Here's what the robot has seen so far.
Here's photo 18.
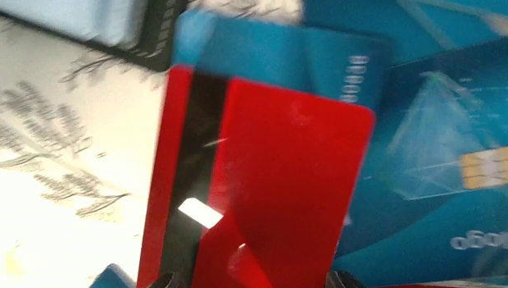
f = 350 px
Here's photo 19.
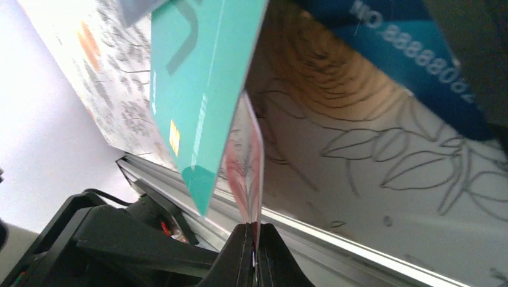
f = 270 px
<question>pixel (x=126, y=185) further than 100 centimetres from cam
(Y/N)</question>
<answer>N</answer>
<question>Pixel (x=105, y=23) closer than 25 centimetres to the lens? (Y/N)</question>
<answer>Y</answer>
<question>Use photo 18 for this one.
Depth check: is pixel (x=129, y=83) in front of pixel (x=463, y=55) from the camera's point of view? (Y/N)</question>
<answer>N</answer>
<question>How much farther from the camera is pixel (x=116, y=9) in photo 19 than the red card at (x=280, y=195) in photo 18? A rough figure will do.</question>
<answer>5 centimetres</answer>
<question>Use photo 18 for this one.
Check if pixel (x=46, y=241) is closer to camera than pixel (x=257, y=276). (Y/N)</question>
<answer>N</answer>
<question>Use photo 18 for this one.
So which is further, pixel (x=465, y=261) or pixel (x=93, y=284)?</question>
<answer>pixel (x=93, y=284)</answer>
